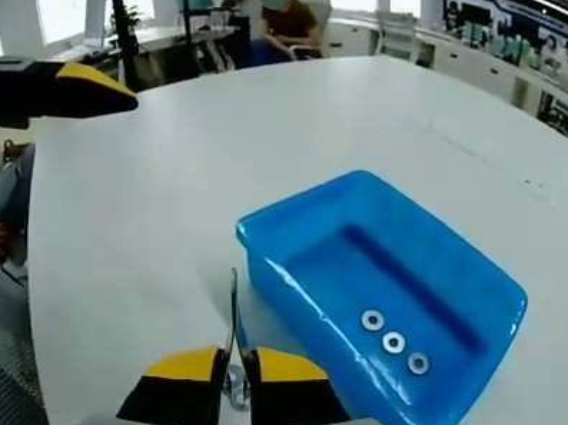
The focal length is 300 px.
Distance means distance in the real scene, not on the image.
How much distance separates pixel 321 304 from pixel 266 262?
0.193 feet

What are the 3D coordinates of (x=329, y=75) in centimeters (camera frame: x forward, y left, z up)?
(68.1, -12.2, 33.2)

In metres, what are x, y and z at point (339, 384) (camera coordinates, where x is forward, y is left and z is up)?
(0.147, -0.034, -0.095)

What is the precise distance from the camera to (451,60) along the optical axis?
206.4 centimetres

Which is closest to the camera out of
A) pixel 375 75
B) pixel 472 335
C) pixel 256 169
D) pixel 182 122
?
pixel 472 335

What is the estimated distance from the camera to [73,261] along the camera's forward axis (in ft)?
0.691

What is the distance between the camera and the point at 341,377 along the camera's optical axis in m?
0.143

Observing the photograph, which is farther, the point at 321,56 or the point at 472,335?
the point at 321,56

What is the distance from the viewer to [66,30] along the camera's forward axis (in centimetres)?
254.8

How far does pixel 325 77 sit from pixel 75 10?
389.9 centimetres

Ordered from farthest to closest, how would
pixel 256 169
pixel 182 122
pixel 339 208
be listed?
pixel 182 122 → pixel 256 169 → pixel 339 208

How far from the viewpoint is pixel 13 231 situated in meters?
0.565

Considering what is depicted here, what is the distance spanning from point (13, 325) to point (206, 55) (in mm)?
2397

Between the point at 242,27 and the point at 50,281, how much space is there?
7.740 ft

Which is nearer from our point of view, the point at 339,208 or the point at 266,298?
the point at 266,298

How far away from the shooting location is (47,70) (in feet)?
0.344

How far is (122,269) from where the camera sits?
21.1 cm

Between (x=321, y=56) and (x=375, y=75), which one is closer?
(x=375, y=75)

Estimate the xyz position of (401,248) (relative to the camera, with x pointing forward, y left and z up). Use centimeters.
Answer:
(22.1, -9.1, -2.8)

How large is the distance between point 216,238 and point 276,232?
2.61 inches

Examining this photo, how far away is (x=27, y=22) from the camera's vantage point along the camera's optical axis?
2.123m

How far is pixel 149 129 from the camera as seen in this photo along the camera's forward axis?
0.415 m

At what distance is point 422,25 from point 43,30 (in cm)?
665.6
